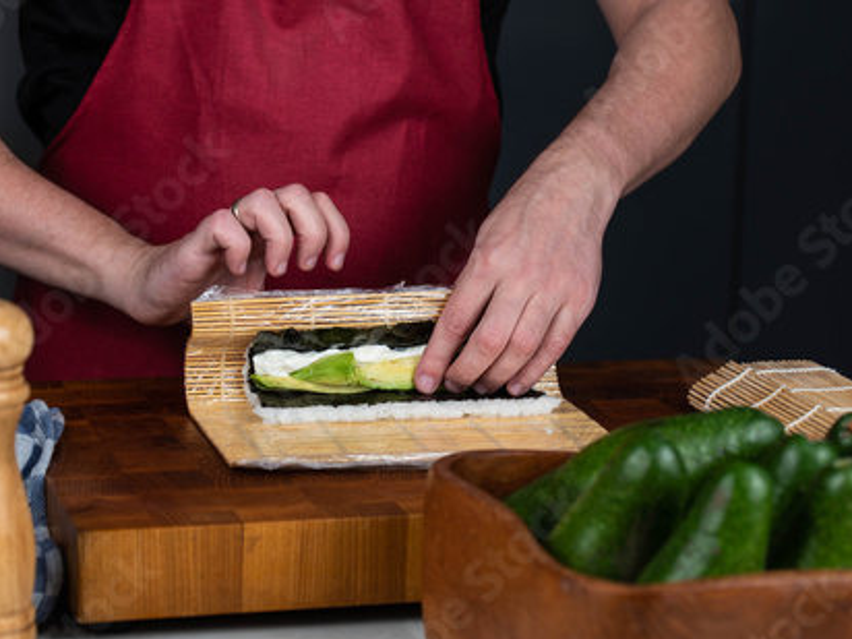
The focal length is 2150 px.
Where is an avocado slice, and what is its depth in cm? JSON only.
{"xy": [300, 385], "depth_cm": 133.6}
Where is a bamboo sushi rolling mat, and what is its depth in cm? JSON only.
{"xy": [342, 437], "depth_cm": 128.3}
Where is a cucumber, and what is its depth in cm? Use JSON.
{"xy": [679, 431], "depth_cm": 96.9}
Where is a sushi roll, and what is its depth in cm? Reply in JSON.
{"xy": [360, 379], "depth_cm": 134.4}
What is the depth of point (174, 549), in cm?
109.5
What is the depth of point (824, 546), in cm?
92.0
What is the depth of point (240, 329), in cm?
138.4
